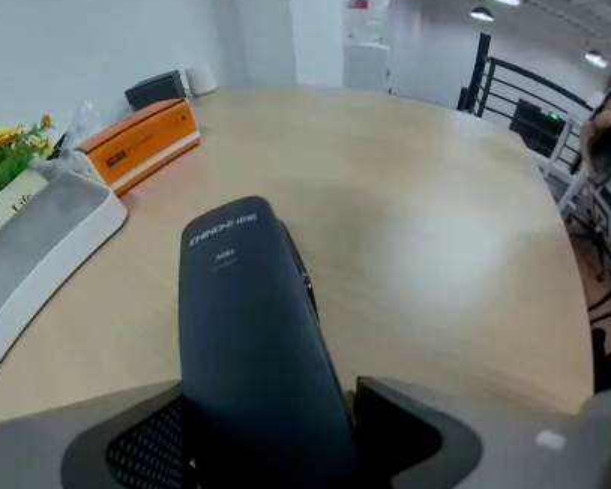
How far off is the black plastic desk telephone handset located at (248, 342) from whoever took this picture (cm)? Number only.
9.0

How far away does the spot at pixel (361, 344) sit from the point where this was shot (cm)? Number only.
11.9

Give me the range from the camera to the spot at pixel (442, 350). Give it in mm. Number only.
116

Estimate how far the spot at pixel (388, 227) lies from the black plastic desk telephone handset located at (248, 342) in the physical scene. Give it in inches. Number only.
5.6

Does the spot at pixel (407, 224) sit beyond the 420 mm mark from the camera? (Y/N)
N

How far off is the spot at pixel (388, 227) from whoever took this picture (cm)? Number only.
18.3

